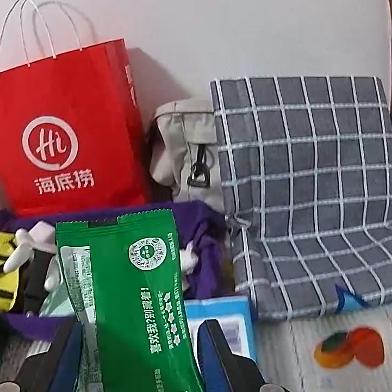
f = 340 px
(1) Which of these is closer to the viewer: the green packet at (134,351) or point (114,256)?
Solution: The green packet at (134,351), I think.
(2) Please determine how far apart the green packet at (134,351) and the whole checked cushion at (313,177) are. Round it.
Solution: Straight line: 0.37 m.
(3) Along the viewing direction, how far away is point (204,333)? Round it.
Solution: About 0.11 m from the camera.
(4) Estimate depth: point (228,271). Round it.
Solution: The camera is 0.40 m from point (228,271).
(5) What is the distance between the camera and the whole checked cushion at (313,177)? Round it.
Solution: The camera is 0.42 m from the whole checked cushion at (313,177).
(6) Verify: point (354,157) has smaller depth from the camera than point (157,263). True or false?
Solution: False.
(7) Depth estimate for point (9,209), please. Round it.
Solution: Maybe 0.52 m.
